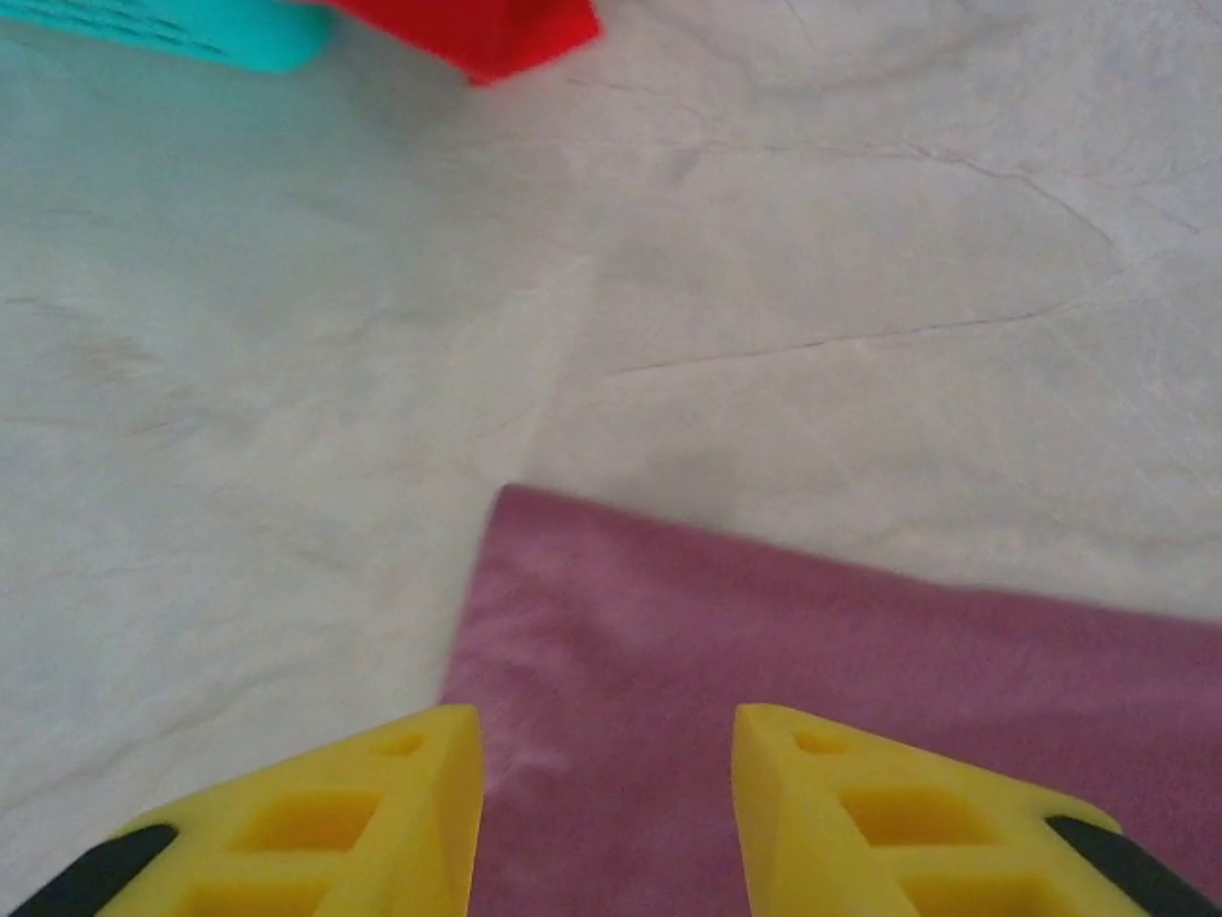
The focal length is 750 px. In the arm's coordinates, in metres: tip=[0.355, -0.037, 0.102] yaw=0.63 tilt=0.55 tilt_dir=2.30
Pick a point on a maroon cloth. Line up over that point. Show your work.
Maroon cloth: pixel (617, 631)
Where the gripper would land: (625, 648)
Error right in the image ≈ -0.001 m
Error up in the image ≈ 0.005 m
Image right, in the arm's axes = (cos(yaw), sin(yaw)) = (cos(0.63), sin(0.63)) = (0.808, 0.589)
Image up, in the arm's axes = (-sin(yaw), cos(yaw)) = (-0.589, 0.808)
Move = error right · image right + error up · image up = -0.001 · (0.808, 0.589) + 0.005 · (-0.589, 0.808) = (-0.004, 0.003) m
New position = tip + move = (0.355, -0.037) + (-0.004, 0.003) = (0.351, -0.034) m
Length of the move = √((-0.004)² + 0.003²) = 0.005 m
Lined up to begin with (within 0.02 m)? 0.005 < 0.02, so yes
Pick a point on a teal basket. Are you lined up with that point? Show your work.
Teal basket: pixel (270, 37)
Where the gripper would land: (625, 648)
Error right in the image ≈ -0.074 m
Error up in the image ≈ 0.133 m
Image right, in the arm's axes = (cos(yaw), sin(yaw)) = (cos(0.63), sin(0.63)) = (0.808, 0.589)
Image up, in the arm's axes = (-sin(yaw), cos(yaw)) = (-0.589, 0.808)
Move = error right · image right + error up · image up = -0.074 · (0.808, 0.589) + 0.133 · (-0.589, 0.808) = (-0.138, 0.064) m
New position = tip + move = (0.355, -0.037) + (-0.138, 0.064) = (0.217, 0.027) m
Length of the move = √((-0.138)² + 0.064²) = 0.152 m
Lined up (within 0.02 m)? 0.152 ≥ 0.02, so no
